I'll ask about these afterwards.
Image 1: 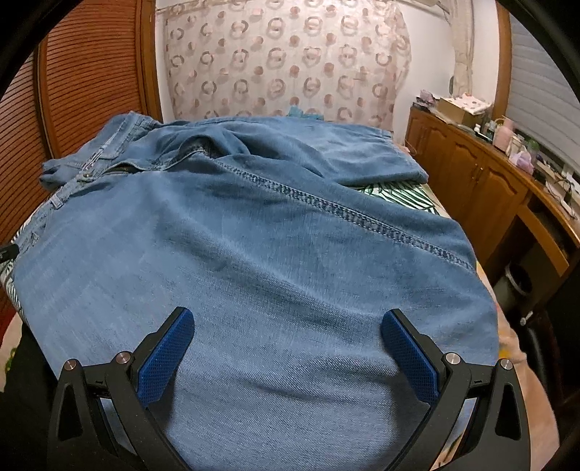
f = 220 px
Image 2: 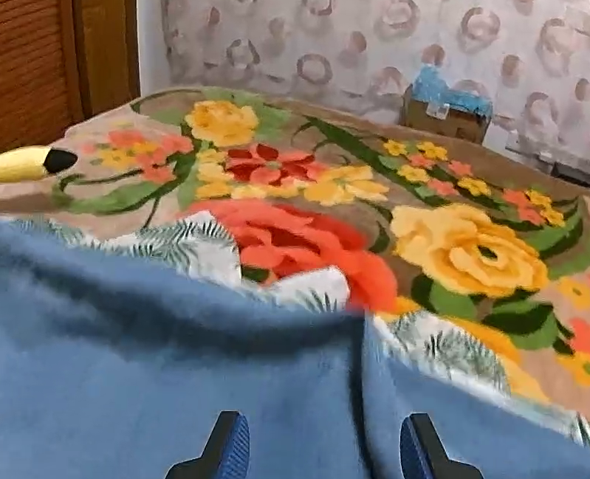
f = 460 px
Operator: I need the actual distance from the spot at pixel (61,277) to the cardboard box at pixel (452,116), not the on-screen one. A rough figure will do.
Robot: 62 inches
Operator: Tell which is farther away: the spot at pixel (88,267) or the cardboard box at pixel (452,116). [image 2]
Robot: the cardboard box at pixel (452,116)
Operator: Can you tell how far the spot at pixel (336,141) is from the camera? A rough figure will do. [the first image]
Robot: 13 inches
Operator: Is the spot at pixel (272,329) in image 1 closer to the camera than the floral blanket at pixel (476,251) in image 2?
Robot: yes
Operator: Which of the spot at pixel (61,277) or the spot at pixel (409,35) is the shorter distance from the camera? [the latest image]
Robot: the spot at pixel (61,277)
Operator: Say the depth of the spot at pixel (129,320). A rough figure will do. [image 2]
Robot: 8 inches
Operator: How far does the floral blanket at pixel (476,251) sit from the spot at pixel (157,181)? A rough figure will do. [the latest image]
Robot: 23 inches
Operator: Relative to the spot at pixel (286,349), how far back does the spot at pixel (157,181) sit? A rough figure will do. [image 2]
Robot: 26 inches
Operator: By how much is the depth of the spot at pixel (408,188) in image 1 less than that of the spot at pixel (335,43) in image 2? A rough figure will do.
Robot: 60 inches
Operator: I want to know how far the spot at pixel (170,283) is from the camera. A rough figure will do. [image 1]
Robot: 5 inches
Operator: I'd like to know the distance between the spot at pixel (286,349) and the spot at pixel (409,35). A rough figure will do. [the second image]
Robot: 69 inches
